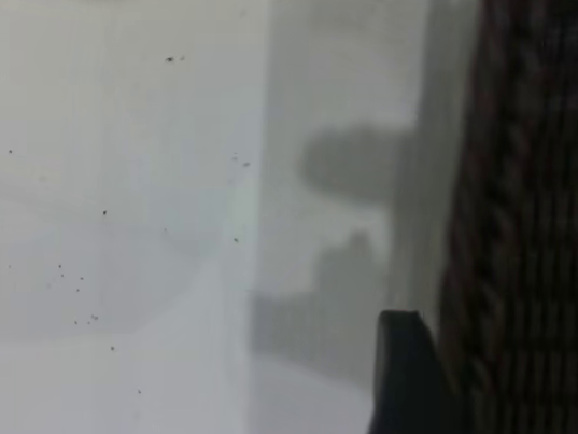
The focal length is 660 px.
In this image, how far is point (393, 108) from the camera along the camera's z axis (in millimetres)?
262

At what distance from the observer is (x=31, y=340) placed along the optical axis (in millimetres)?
296

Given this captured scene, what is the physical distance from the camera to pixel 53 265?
292 mm

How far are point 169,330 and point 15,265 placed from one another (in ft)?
0.249

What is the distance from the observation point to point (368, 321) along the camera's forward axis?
271 millimetres

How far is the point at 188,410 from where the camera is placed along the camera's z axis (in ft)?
0.946

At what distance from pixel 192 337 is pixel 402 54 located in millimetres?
147

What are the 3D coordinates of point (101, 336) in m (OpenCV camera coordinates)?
(-0.083, 0.053, 0.291)

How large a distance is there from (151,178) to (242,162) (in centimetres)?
4.1

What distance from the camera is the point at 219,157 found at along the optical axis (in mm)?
277

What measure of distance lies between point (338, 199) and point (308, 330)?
0.057 meters

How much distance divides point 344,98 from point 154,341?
0.133 m

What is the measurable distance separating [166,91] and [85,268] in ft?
0.281

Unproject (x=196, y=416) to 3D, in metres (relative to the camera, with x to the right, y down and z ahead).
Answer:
(-0.040, 0.087, 0.288)

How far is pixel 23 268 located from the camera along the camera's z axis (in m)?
0.294

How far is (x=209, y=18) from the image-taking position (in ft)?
0.896

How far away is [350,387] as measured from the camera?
0.904 ft

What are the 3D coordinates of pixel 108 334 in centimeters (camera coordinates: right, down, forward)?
(-8.0, 5.2, 29.0)
